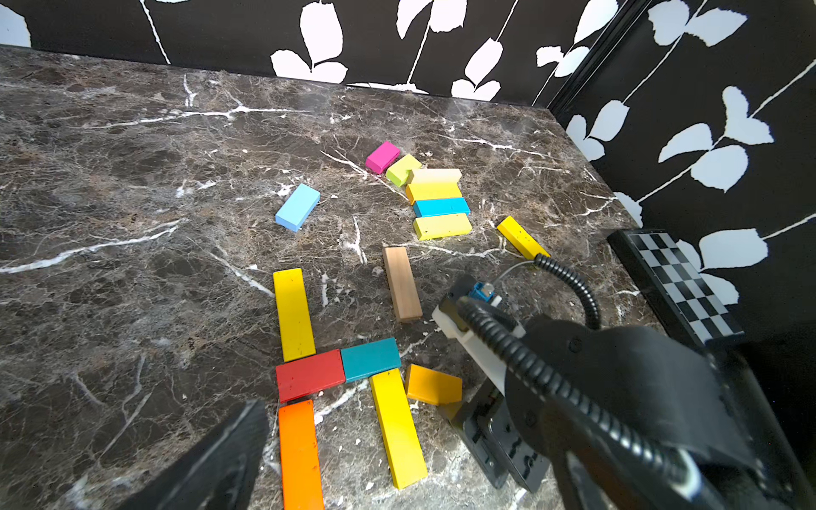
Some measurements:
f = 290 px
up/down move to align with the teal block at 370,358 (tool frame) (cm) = down by 14.1
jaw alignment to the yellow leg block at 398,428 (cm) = left by 0.2 and down by 17.8
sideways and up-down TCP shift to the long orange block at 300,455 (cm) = left by 8.3 and down by 16.5
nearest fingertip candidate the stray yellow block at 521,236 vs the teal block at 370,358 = teal block
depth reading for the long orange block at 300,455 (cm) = 23.8
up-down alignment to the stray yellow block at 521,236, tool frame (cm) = down by 10.7
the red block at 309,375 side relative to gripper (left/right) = left
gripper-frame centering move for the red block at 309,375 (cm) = left by 8.6 and down by 13.4
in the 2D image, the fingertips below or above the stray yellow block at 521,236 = below
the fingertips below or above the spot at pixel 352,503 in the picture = above
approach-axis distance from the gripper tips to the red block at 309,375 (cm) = 12.8
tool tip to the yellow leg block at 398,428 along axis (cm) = 10.7
